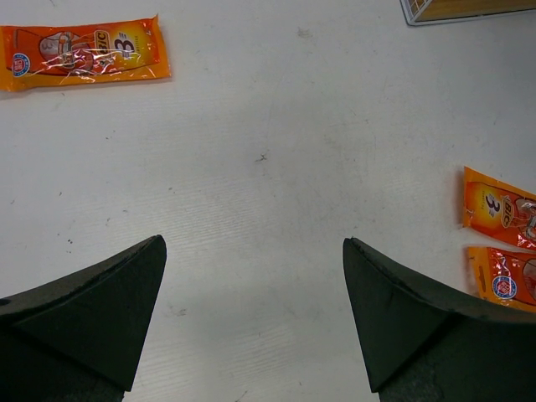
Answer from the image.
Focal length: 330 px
- distance, fingertips to the orange packet at (39, 56): 0.343 m.
